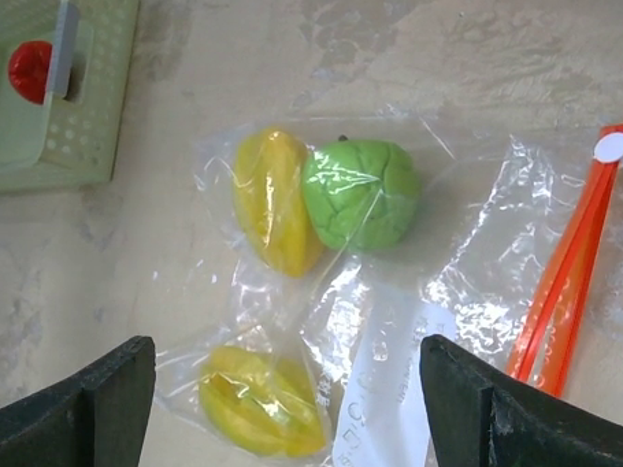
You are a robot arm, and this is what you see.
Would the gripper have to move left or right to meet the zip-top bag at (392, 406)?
right
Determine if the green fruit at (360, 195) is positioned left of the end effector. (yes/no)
no
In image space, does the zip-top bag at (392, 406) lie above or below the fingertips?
below
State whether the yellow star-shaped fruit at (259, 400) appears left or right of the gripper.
left
